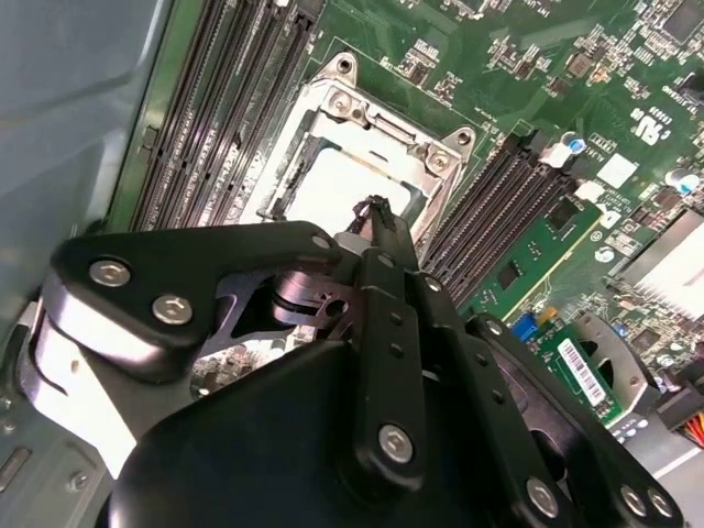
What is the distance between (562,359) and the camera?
0.195 meters

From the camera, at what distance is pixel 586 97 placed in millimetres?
170

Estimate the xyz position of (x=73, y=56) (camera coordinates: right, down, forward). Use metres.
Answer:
(-0.073, -0.053, 0.113)

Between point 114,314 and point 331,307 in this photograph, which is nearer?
point 114,314

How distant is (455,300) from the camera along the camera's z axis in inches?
8.54

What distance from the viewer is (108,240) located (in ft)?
0.261

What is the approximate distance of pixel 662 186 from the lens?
19.0 centimetres

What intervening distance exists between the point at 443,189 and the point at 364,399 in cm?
13.4

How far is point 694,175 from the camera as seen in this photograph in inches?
7.05

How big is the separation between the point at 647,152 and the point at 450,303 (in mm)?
128

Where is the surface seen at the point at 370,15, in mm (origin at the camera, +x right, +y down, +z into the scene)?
(7, -88, 156)

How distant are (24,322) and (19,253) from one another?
0.129 feet

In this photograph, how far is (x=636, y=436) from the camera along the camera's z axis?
0.271m

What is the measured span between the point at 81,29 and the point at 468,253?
16.4 centimetres

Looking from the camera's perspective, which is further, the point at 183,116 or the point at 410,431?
the point at 183,116

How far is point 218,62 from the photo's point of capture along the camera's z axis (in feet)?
0.530

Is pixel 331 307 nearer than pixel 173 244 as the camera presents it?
No
